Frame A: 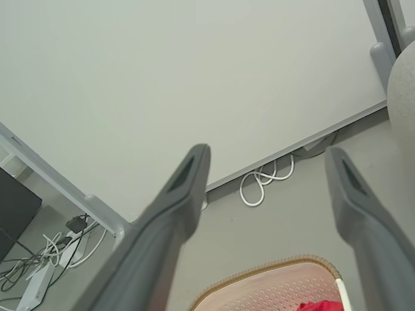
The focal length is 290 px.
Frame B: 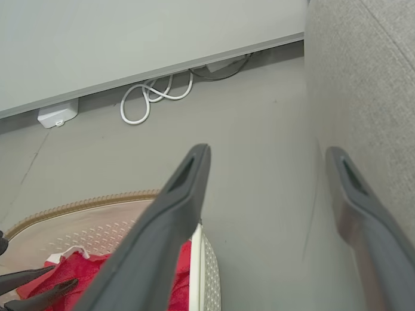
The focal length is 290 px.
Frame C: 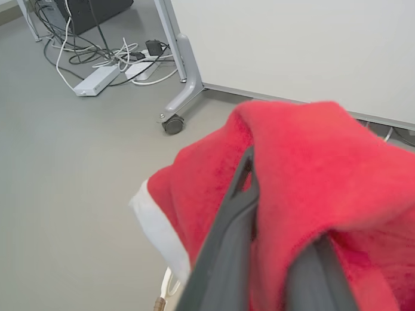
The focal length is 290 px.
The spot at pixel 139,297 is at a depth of 614 mm.
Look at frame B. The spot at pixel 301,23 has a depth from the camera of 644 mm.
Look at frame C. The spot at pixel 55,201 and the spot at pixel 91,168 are 119 mm apart.
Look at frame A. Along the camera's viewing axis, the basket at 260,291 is 521 mm out.
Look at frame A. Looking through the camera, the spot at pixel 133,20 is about 686 mm away.
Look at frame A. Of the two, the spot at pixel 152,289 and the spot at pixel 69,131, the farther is the spot at pixel 69,131.
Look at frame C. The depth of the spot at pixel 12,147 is 1103 mm.
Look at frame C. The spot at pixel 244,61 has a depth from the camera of 816 mm.
